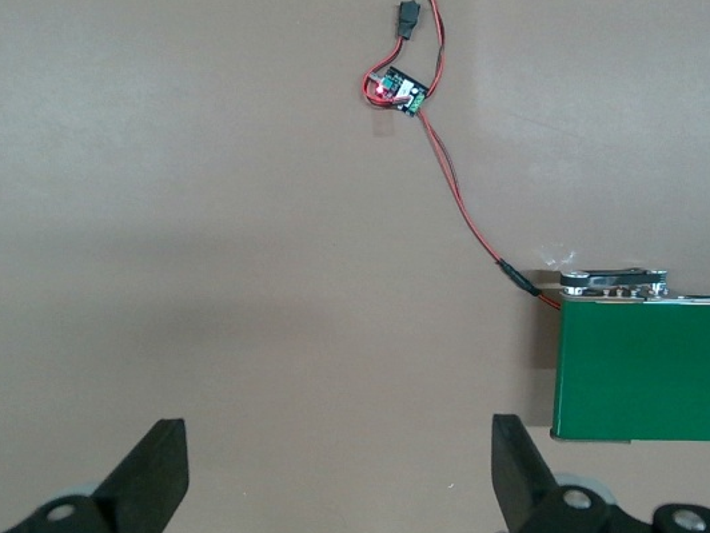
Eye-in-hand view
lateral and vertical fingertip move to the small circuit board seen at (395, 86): 0.03 m right and 0.18 m up
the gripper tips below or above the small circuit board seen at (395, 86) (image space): below
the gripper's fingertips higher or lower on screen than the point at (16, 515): higher
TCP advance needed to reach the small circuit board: 0.40 m
